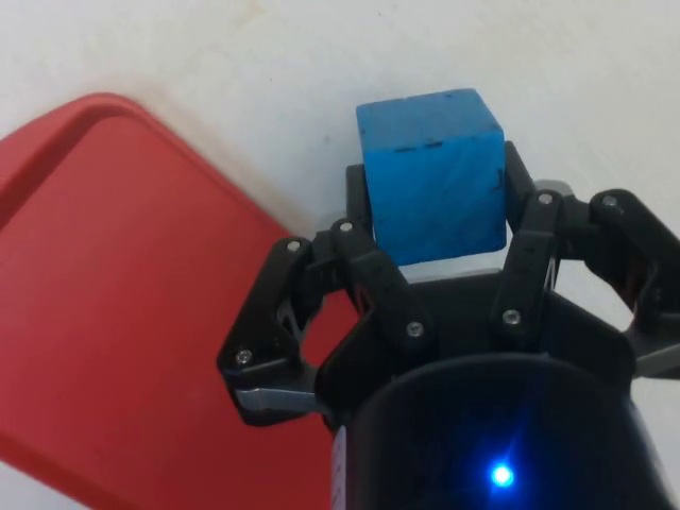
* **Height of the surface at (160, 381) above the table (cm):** 0.0
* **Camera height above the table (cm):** 35.9
